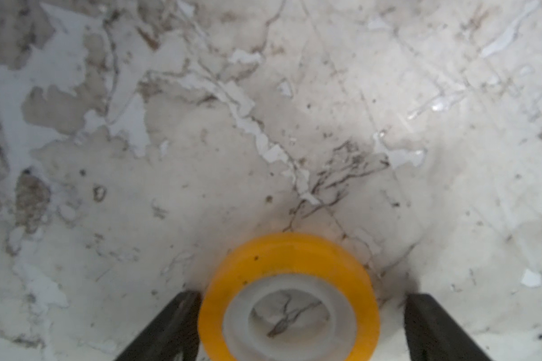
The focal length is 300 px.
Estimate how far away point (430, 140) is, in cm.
8.1
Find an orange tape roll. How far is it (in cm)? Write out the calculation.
Location: (278, 359)
Edge pixels: (201, 305), (379, 325)
Span in the image = sqrt((379 - 201)**2 + (325 - 305)**2) = 179 px
Real span ~ 5.0 cm
Depth = focal length * real span / span in the image = 300 * 5.0 / 179 = 8.4 cm
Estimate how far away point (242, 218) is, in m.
0.087
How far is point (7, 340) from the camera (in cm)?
9.8
